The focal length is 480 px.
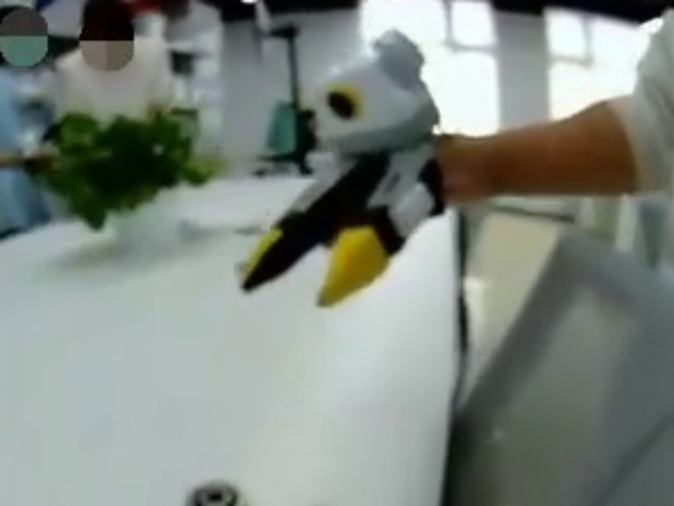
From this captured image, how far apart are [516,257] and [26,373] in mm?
3514

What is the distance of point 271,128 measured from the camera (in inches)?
87.33

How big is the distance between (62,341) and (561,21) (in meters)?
5.631

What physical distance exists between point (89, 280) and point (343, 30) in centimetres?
506.4

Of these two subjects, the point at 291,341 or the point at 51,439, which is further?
the point at 291,341

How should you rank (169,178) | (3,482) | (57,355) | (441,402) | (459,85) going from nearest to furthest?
(3,482), (441,402), (57,355), (169,178), (459,85)

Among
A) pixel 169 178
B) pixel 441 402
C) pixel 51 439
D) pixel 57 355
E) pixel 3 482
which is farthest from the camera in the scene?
pixel 169 178

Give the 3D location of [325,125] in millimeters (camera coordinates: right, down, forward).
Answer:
(-5, -90, 338)

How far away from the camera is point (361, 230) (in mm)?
275

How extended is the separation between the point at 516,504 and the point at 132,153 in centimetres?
83.0

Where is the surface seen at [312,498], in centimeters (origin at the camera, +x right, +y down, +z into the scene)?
(-1.1, 16.8, 30.5)

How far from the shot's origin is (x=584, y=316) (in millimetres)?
311

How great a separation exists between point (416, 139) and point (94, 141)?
753mm

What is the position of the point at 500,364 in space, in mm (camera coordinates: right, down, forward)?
(144, 88, 395)

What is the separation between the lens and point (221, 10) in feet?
16.097

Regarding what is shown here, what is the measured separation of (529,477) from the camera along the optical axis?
27.7 cm

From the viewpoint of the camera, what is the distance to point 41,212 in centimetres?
155.4

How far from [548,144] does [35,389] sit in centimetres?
53.0

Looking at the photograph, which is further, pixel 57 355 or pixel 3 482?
pixel 57 355

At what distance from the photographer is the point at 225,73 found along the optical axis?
16.946 feet

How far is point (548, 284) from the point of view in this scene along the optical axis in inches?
14.45

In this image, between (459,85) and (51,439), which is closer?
(51,439)

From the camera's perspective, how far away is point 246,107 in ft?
16.975
